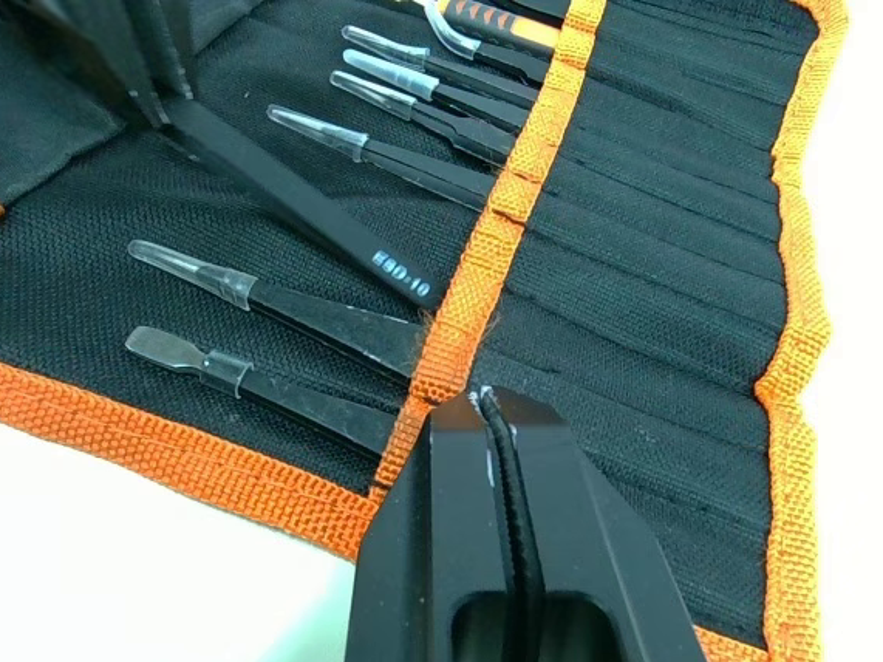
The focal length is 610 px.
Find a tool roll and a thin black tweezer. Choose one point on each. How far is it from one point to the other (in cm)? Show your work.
Tool roll: pixel (630, 282), depth ≈ 13.3 cm
Thin black tweezer: pixel (472, 135), depth ≈ 15.6 cm
Offset in the image plane ≈ 5.3 cm
Depth offset = 15.6 − 13.3 = 2.3 cm
Distance = √(offset in the image plane² + depth offset²) = √(5.3² + 2.3²) = 5.8 cm
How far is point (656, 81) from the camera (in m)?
0.18
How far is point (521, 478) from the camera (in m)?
0.07
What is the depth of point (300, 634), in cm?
9.2
